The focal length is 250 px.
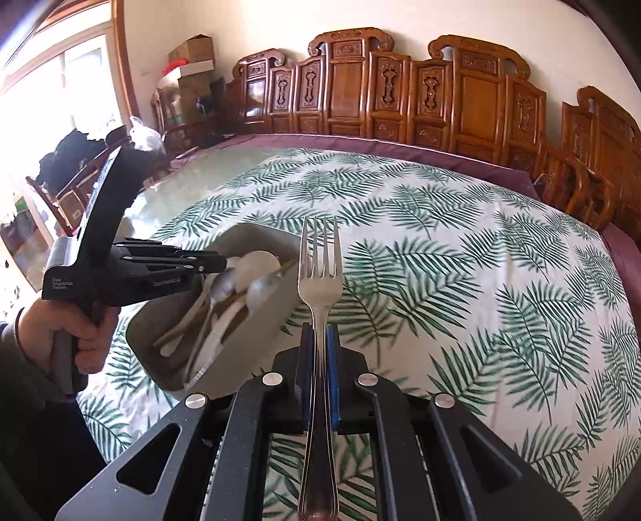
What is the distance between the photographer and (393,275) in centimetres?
28.9

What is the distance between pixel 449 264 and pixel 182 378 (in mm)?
348

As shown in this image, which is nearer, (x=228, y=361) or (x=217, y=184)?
(x=228, y=361)

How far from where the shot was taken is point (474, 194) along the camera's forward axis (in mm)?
430

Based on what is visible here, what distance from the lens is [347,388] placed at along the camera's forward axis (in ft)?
0.240

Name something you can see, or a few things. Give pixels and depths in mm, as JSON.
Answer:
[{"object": "silver fork", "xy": [319, 276], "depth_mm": 155}]

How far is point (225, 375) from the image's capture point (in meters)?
0.188

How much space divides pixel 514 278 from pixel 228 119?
6.796 feet

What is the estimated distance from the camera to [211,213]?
451 mm

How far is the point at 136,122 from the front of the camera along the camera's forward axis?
1.281 metres

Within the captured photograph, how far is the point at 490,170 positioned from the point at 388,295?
37.39 inches

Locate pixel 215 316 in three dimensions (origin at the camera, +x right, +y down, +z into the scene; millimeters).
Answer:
(-116, 51, 258)

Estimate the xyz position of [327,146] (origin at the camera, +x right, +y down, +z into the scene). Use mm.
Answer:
(37, -588, 1068)

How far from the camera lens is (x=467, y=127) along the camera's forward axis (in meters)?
0.861

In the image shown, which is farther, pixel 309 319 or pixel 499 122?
pixel 499 122

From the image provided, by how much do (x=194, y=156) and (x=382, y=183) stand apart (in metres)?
1.299

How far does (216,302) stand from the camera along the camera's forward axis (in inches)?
10.40

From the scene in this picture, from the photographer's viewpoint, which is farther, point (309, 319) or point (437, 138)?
point (437, 138)
